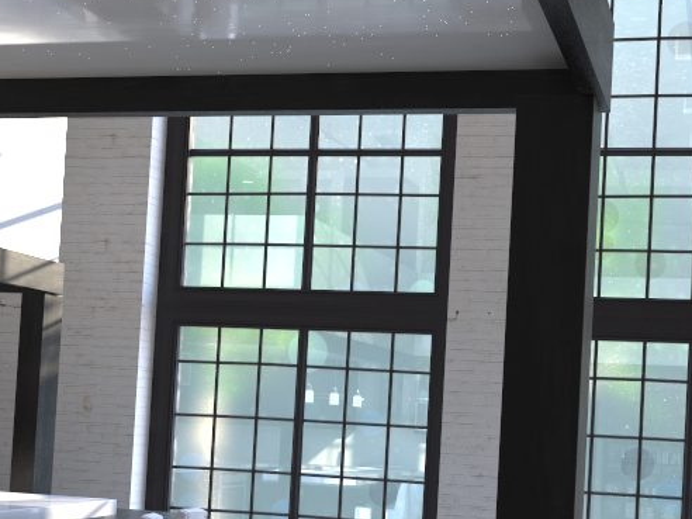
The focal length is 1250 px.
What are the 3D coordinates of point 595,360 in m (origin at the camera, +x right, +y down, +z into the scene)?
(1.85, 0.75, 9.13)

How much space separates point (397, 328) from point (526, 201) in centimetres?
706

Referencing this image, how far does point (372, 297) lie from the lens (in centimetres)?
967

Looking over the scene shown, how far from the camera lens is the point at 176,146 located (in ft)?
34.0

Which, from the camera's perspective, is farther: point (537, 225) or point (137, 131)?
point (137, 131)

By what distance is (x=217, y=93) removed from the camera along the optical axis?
2.92 meters

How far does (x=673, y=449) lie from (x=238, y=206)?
392 centimetres

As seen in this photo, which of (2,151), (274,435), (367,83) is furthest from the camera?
(274,435)

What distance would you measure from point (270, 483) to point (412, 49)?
750 cm

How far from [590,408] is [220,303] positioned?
306cm

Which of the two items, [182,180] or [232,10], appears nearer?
[232,10]

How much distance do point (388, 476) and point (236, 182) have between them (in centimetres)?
267

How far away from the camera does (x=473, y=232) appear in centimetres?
923

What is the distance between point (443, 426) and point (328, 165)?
2.32 metres

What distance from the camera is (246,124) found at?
10250mm

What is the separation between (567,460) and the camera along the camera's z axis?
244cm

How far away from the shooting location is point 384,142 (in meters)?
9.88

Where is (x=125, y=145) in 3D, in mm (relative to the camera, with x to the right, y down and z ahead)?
(-1740, -892, 10189)

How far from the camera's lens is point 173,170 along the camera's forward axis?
33.9 ft

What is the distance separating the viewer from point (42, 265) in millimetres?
7758

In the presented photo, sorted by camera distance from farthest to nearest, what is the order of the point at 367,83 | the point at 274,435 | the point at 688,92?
the point at 274,435, the point at 688,92, the point at 367,83

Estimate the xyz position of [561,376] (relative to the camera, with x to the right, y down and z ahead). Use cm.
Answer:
(43, 23, 247)
